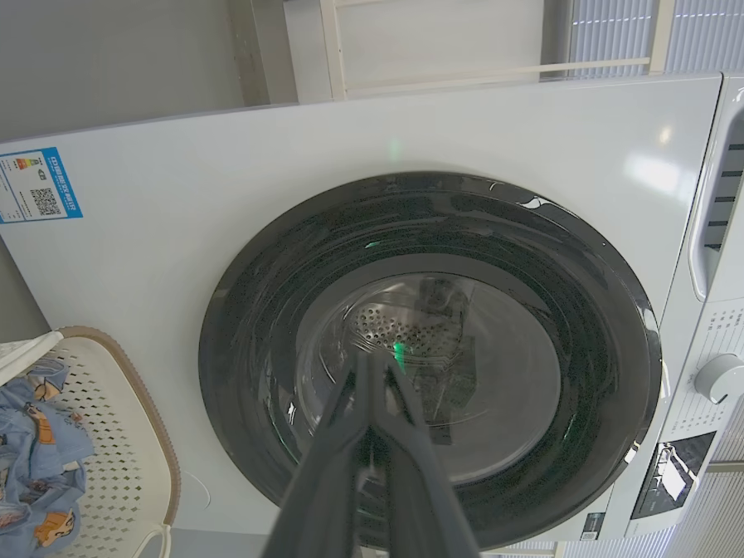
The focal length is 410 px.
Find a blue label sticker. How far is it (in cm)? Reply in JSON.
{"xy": [22, 179], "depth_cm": 36.2}
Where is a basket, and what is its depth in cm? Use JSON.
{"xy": [129, 499], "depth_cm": 47.3}
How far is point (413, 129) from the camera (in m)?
0.32
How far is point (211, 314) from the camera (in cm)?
38.0
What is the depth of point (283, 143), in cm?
32.9
